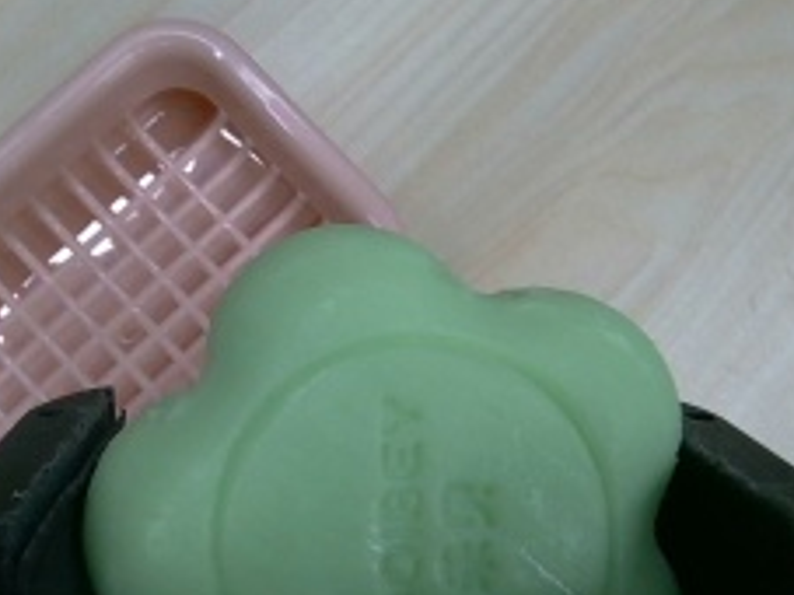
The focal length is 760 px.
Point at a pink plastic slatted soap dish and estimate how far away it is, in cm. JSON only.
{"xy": [36, 295], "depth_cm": 17.4}
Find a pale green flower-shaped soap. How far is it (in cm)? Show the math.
Location: (372, 509)
Opposite edges: (89, 518), (652, 518)
Apparent size = 652 − 89 = 563 px
True size ≈ 5.7 cm
Depth = focal length × true size ÷ apparent size = 760 × 5.7 ÷ 563 = 7.7 cm
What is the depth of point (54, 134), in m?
0.16
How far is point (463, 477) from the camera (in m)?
0.07
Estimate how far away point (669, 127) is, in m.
0.20
